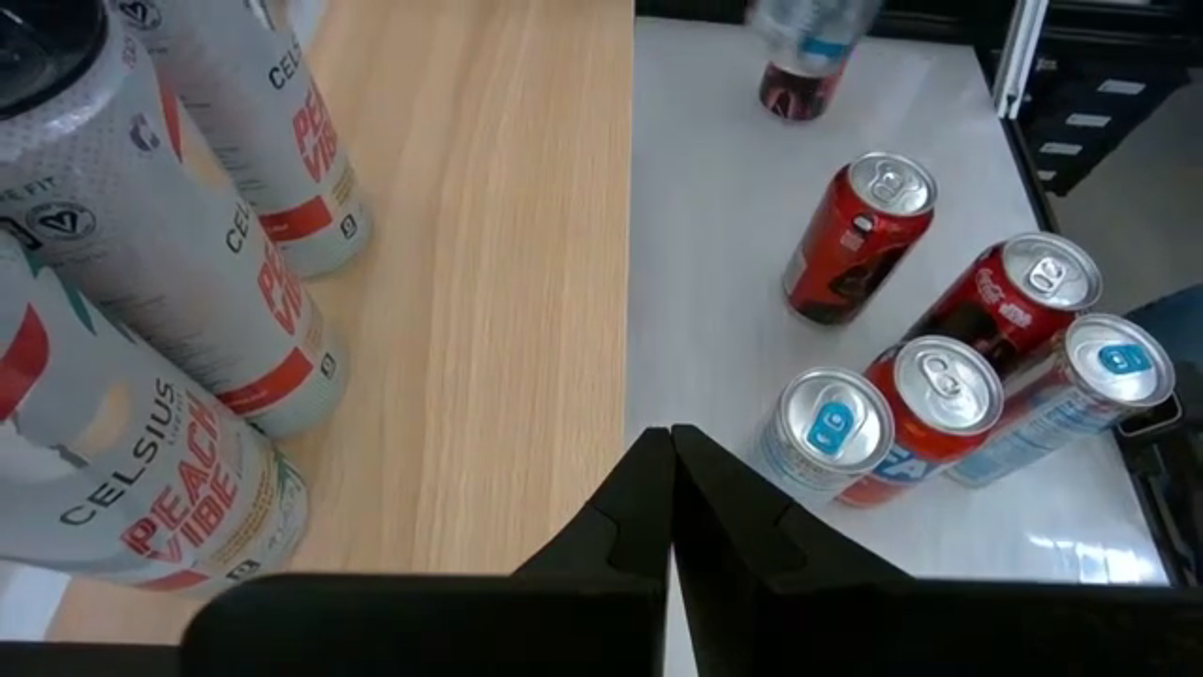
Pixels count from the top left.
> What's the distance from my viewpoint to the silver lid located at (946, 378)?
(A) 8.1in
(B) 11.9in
(B) 11.9in
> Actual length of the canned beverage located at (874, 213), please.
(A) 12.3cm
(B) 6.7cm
(A) 12.3cm
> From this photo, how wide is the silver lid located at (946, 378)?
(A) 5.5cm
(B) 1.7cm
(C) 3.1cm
(A) 5.5cm
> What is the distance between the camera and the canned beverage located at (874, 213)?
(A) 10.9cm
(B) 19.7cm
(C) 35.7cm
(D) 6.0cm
(C) 35.7cm
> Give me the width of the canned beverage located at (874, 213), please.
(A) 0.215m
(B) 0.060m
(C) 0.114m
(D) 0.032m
(B) 0.060m
